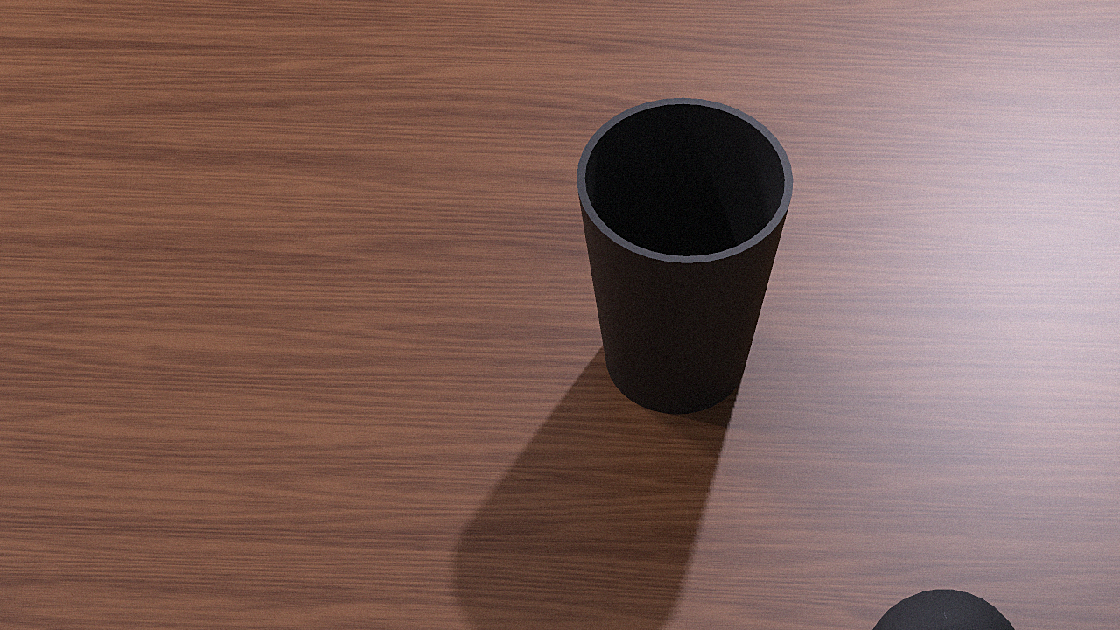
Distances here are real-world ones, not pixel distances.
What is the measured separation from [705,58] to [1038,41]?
14.0 centimetres

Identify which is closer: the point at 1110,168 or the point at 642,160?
the point at 642,160

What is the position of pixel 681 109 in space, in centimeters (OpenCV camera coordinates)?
(4.4, -7.5, 107.0)

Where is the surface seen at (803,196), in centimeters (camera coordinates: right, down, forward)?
(9.8, -4.8, 117.9)

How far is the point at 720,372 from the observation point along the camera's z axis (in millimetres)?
1095

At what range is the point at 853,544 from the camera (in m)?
1.08

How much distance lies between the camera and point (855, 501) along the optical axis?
1.09 meters

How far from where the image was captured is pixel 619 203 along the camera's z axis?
42.92 inches

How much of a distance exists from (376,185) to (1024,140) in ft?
0.87

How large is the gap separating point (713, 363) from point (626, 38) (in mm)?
200

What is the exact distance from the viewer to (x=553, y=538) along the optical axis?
1079 mm

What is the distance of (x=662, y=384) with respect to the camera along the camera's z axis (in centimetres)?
109.6

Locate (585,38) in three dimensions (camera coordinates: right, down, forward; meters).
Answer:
(0.011, -0.116, 1.232)

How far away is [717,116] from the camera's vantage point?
42.08 inches

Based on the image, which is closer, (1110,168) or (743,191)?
(743,191)

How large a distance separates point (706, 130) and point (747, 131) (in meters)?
0.02

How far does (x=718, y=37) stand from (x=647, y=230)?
153mm

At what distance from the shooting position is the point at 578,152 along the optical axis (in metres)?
1.19

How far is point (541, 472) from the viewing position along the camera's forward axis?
1098mm

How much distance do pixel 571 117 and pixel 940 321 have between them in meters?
0.18

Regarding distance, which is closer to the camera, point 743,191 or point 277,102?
point 743,191
